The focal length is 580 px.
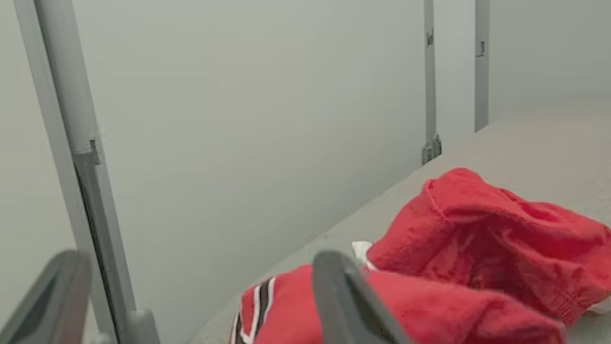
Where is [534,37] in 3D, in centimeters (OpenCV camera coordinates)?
(45.8, -26.9, 127.6)

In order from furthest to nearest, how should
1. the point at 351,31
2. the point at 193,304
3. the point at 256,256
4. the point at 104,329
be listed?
the point at 351,31, the point at 256,256, the point at 193,304, the point at 104,329

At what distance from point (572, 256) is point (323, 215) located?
77.3 cm

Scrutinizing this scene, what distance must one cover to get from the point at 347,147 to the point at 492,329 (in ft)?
3.76

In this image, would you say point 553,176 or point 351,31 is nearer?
point 553,176

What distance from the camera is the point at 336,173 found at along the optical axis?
1.24 m

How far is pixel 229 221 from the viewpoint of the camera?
96.6 centimetres

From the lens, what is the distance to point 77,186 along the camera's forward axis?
0.71 m

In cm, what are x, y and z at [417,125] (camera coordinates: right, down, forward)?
(27.7, -11.5, 153.3)

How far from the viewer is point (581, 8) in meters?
1.21

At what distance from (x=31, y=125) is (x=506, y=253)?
0.52 meters

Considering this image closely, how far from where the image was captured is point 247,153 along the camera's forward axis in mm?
985

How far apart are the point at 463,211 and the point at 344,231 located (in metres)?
0.30

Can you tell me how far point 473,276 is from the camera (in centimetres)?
46.9

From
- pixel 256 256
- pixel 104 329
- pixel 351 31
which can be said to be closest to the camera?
pixel 104 329

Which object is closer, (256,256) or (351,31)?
(256,256)

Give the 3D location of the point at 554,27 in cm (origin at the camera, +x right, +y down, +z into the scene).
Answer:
(48.6, -28.1, 125.0)

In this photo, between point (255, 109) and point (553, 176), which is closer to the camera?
point (553, 176)

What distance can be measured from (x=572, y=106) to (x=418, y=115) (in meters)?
0.44

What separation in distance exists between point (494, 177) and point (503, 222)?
0.38 metres

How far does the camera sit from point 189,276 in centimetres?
89.9

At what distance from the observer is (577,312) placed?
1.448 ft

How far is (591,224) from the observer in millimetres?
462
